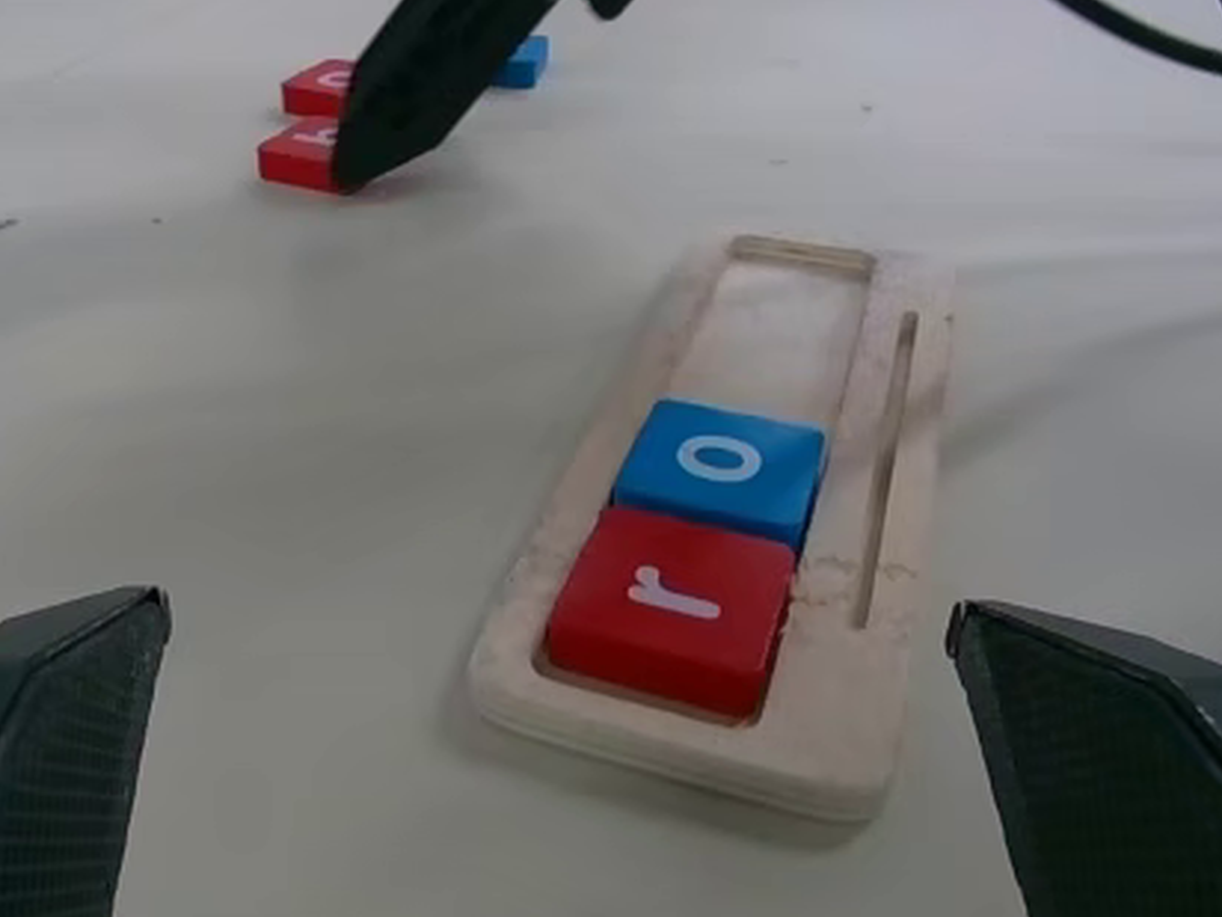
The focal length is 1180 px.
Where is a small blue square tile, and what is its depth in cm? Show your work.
Position in the image: (713, 467)
Opposite edges: (633, 446), (818, 490)
Size in pixels = sqrt((818 - 633)**2 + (490 - 446)**2) = 190 px
True size ~ 2.9 cm
Depth = focal length * true size / size in pixels = 1180 * 2.9 / 190 = 18.0 cm
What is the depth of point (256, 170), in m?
0.306
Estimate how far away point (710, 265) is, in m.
0.251
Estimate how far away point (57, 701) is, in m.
0.076
